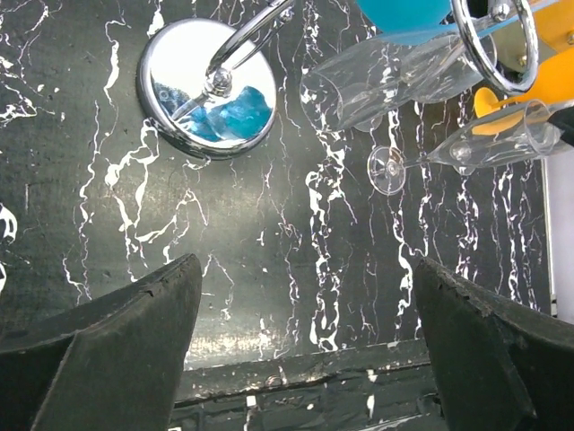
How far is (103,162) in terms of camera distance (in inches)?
14.34

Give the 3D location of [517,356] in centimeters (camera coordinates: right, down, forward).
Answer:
(4.4, 2.7, 7.1)

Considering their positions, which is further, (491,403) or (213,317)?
(213,317)

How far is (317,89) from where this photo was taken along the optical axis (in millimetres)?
486

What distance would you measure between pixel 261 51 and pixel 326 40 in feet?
0.33

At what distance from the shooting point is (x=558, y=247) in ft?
2.45

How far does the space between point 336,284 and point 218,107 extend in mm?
244

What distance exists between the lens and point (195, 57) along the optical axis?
0.39 metres

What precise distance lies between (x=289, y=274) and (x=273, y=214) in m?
0.07

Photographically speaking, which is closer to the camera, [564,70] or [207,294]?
[207,294]

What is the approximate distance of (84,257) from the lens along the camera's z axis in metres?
0.35

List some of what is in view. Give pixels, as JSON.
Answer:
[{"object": "wine glass rack", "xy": [181, 63]}]

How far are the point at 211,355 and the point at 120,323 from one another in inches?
12.88

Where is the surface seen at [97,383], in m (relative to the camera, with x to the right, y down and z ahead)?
(-0.038, 0.034, 0.080)

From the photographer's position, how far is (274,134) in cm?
45.2

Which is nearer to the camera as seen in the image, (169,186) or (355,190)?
(169,186)

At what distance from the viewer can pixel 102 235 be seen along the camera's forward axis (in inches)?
14.11

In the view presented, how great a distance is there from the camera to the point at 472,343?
0.09 m
